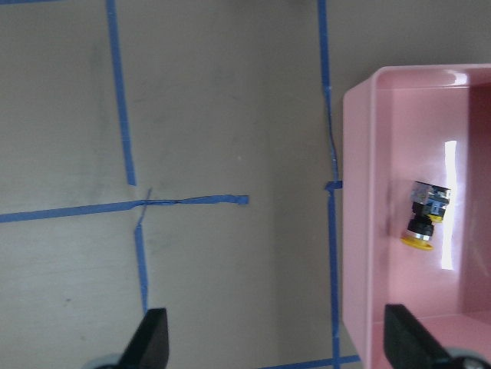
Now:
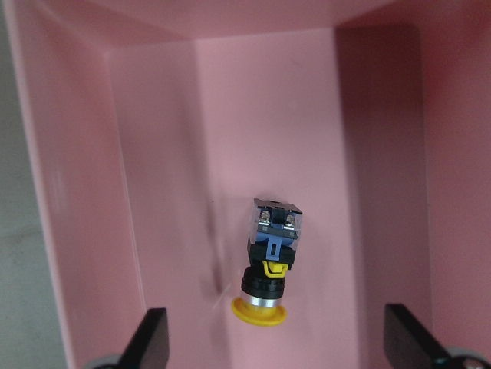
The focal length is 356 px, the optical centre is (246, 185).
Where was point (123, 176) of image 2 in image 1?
[346, 163]
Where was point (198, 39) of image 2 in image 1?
[395, 89]
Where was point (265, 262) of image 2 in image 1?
[429, 215]
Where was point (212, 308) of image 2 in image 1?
[383, 243]
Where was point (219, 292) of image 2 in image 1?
[388, 233]
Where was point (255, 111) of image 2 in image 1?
[421, 131]
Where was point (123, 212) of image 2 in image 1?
[346, 183]
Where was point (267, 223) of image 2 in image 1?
[433, 193]
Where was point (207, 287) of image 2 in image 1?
[382, 230]
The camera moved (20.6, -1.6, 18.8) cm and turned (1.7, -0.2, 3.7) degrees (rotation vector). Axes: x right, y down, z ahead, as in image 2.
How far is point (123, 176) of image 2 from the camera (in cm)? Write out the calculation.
Same point in image 1: (346, 163)
Lens distortion: small
With the camera's turn undone = (346, 163) rotated by (-1.7, 0.2, -3.7) degrees = (346, 167)
Disparity in x = 346 - 123 = 223 px
Pixels from centre = 346 - 246 = 100 px
Depth = (focal length × move right - pixels from centre × move ahead) / disparity = (356 × 20.6 - 100 × 18.8) / 223 = (7333.6 - 1880) / 223 = 5453.6 / 223 = 24.5 cm
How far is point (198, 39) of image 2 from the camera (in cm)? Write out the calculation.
Same point in image 1: (395, 89)
Lens distortion: small
With the camera's turn undone = (395, 89) rotated by (-1.7, 0.2, -3.7) degrees = (389, 91)
Disparity in x = 389 - 198 = 191 px
Pixels from centre = 389 - 246 = 143 px
Depth = (focal length × move right - pixels from centre × move ahead) / disparity = (356 × 20.6 - 143 × 18.8) / 191 = (7333.6 - 2688.4) / 191 = 4645.2 / 191 = 24.3 cm
